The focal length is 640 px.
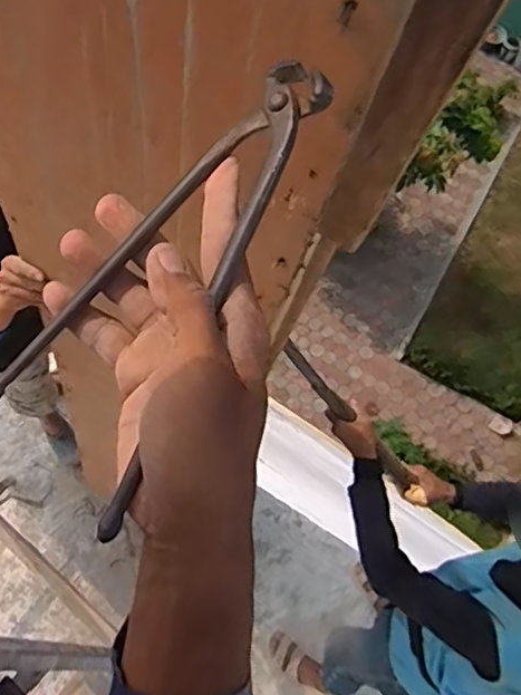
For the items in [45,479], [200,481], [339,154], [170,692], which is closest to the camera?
[200,481]

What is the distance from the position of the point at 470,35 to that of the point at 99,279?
0.729 ft

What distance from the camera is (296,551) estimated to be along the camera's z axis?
2484 millimetres

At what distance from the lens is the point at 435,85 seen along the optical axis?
0.35 m

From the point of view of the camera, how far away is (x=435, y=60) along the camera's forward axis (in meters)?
0.33

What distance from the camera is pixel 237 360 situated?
287 millimetres

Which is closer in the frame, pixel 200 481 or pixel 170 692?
pixel 200 481

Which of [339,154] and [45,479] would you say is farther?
[45,479]

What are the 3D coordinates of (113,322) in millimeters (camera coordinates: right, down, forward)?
(-81, -15, 338)

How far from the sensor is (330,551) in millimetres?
2463

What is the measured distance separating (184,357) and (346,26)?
0.20 meters

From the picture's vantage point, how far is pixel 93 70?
46.6 centimetres

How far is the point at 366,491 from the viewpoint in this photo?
1.49 metres

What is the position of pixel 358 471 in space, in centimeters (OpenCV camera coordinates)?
(19.8, 25.3, 148.8)

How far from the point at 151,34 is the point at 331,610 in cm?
234.9

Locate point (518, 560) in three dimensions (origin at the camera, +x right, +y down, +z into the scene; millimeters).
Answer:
(474, 387, 1386)

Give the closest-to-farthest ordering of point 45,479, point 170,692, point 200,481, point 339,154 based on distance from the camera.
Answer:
point 200,481
point 170,692
point 339,154
point 45,479

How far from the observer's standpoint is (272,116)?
12.21 inches

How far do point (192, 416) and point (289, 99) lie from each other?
0.16 m

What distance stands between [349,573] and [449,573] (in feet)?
3.10

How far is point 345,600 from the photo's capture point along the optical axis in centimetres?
244.8

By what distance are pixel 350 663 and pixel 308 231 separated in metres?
1.61

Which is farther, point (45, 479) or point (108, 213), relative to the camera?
point (45, 479)
